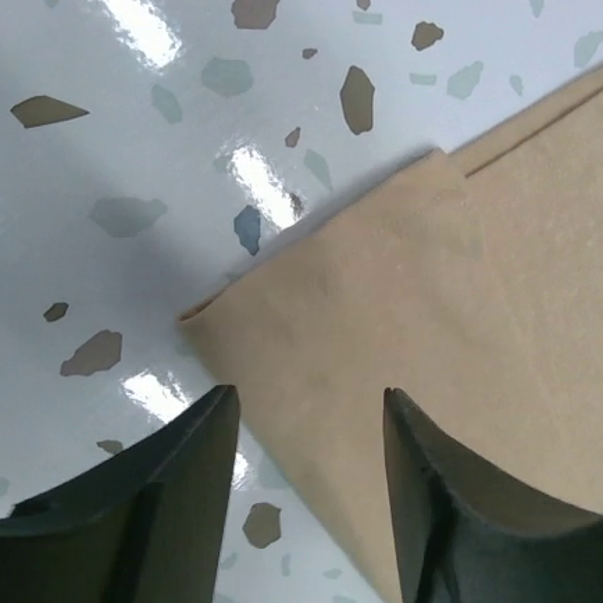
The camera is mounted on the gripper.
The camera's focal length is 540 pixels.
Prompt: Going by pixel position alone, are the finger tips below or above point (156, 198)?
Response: In the photo, the finger tips are below point (156, 198).

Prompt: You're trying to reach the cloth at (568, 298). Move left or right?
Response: It's right for the cloth at (568, 298).

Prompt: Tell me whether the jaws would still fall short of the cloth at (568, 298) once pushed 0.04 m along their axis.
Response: yes

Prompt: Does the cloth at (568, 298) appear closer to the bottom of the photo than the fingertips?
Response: No.

